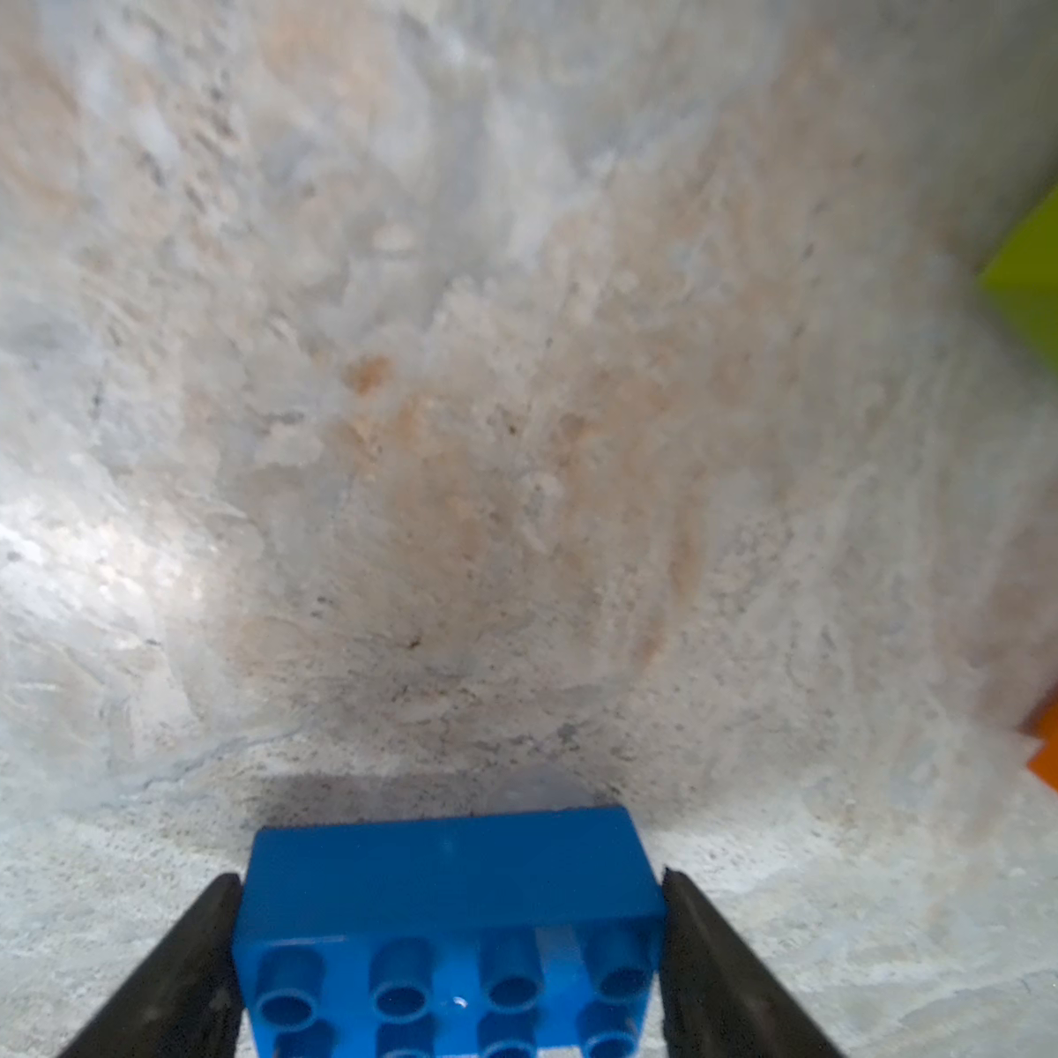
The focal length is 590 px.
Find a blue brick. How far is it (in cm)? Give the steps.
Pixel: (434, 938)
Opposite edges: (234, 932), (662, 932)
Size in the image = 662 - 234 = 428 px
Actual size ≈ 6.1 cm
Distance from the camera = focal length * actual size / size in the image = 590 * 6.1 / 428 = 8.4 cm
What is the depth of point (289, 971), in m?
0.080
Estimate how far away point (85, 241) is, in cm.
6.3
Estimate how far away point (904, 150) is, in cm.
6.4
